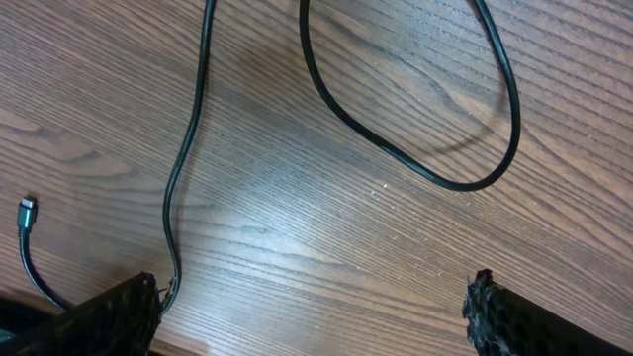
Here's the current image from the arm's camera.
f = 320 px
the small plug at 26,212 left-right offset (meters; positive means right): -0.240
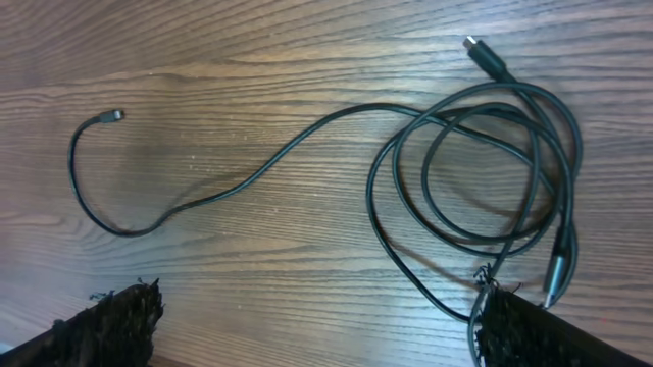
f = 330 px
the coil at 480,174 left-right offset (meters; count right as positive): 0.107
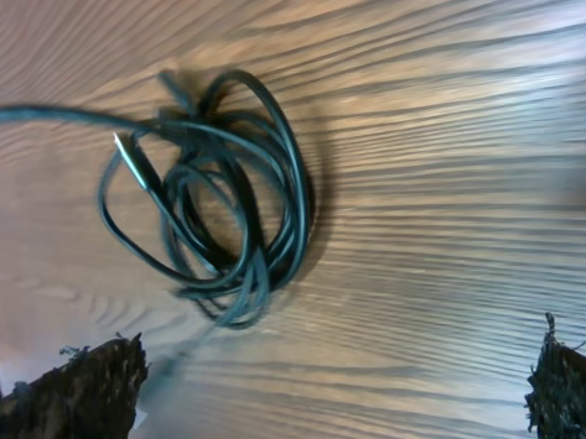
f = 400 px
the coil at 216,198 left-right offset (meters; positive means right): -0.072
